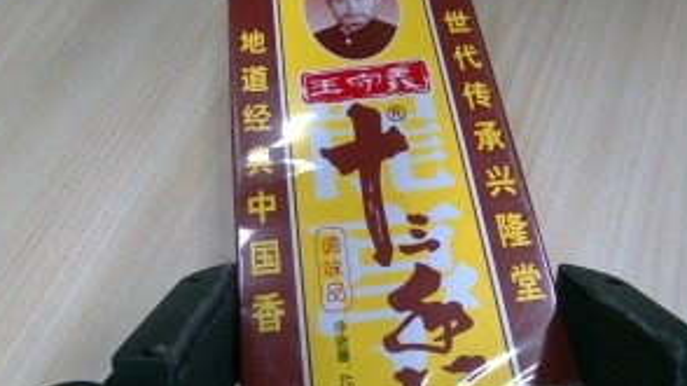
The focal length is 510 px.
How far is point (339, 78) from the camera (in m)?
0.111
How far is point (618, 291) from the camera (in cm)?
7.8
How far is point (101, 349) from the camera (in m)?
0.114
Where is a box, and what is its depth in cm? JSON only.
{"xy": [403, 331], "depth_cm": 8.9}
